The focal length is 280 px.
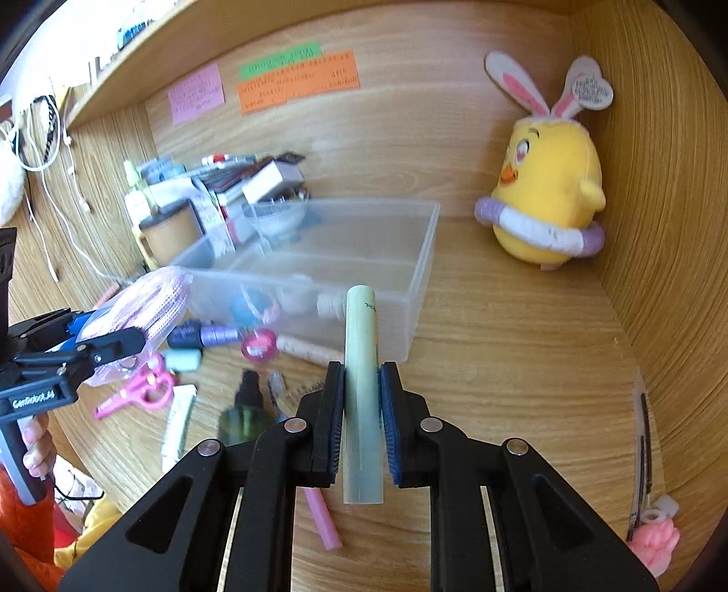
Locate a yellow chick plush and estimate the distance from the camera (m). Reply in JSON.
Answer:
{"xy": [546, 191], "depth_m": 0.211}

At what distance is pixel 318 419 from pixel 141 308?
160 millimetres

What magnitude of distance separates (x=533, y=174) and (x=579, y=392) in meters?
0.204

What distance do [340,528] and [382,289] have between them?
0.743ft

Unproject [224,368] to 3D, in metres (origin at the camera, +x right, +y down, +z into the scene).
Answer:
(-0.126, 0.062, 0.238)

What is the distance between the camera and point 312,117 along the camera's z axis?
361 mm

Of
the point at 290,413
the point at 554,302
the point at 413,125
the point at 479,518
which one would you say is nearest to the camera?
the point at 479,518

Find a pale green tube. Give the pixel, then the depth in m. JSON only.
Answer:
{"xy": [362, 387], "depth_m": 0.112}

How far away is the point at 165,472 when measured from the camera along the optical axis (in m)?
0.153

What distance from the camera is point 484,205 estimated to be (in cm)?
26.7

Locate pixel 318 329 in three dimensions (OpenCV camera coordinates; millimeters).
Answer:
(-33, 23, 227)

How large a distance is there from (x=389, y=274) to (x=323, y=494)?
0.232 m

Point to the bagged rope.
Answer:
(155, 296)

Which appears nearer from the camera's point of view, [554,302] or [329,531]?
[329,531]

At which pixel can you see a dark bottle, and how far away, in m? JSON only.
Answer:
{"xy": [244, 410], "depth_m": 0.160}

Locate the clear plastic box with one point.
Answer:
[419,283]

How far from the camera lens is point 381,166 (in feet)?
1.282

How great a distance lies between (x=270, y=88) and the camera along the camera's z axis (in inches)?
13.18

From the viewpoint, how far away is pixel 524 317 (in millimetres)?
234

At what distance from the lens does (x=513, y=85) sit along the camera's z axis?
231 millimetres

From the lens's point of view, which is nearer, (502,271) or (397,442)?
(397,442)

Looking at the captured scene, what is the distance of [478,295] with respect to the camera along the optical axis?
26.7 cm
